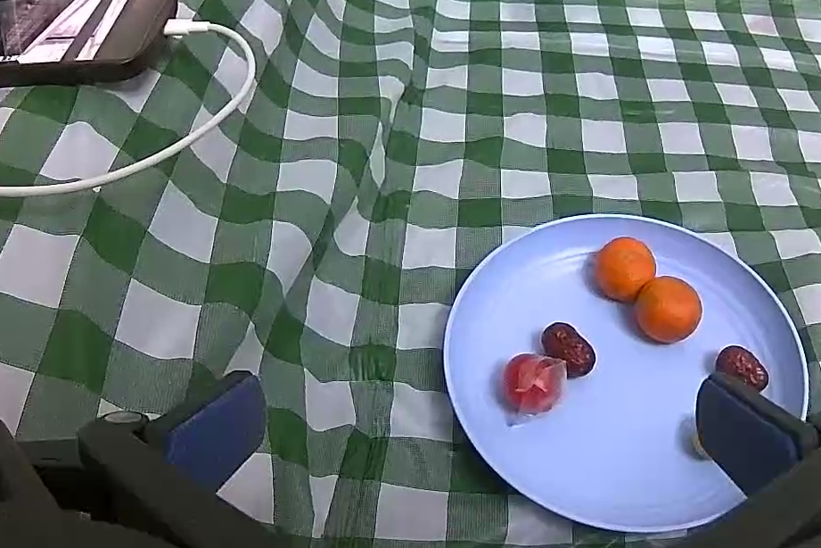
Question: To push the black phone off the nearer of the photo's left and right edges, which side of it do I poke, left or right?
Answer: right

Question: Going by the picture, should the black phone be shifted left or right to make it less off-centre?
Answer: right

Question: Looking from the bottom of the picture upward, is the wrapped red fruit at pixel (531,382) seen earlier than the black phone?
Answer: yes

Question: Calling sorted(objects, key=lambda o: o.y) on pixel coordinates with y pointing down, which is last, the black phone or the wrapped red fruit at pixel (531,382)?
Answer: the wrapped red fruit

